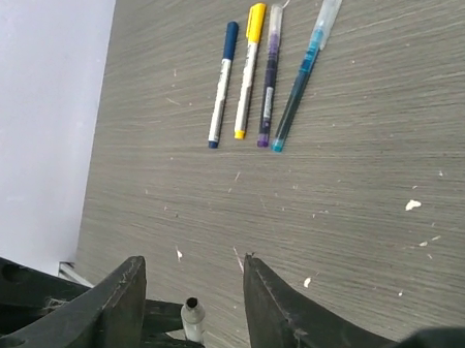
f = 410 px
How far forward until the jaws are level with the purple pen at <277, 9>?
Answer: around 32.8 centimetres
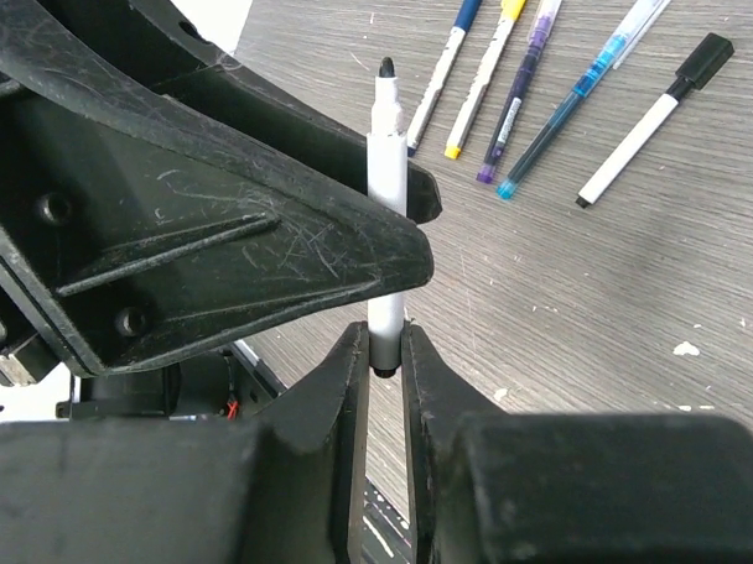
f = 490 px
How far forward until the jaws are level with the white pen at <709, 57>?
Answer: around 15.4 centimetres
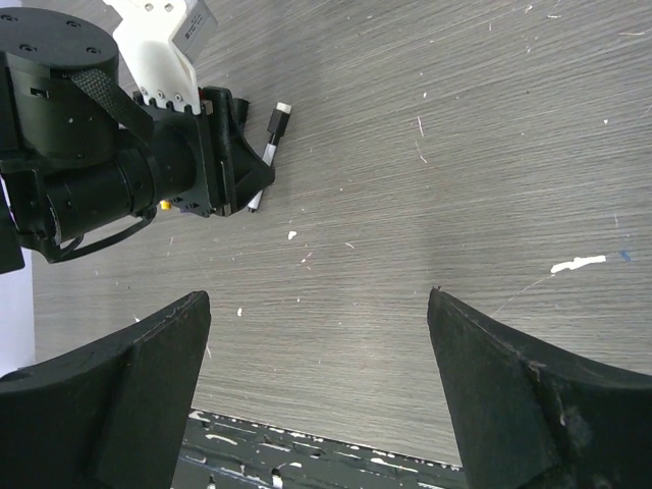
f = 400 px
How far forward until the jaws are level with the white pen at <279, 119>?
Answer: around 25.8 centimetres
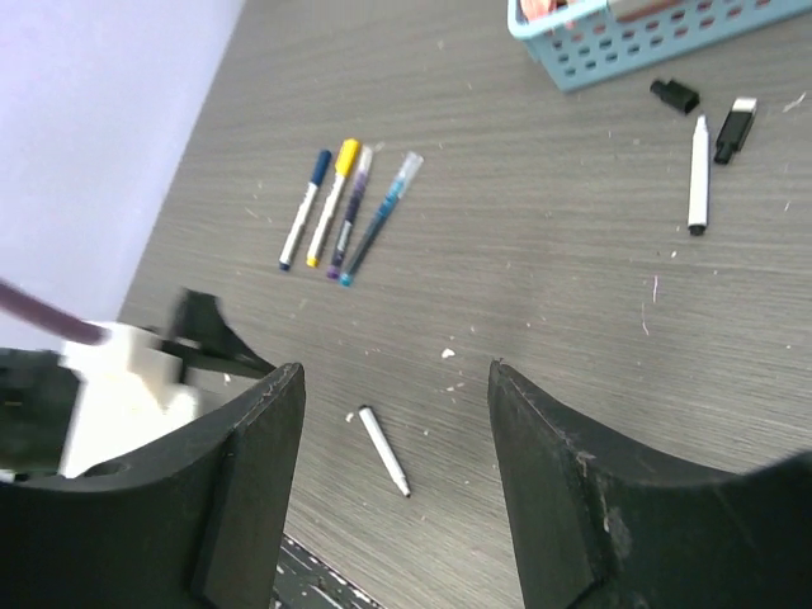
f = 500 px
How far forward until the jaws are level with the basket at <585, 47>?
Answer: around 27.8 centimetres
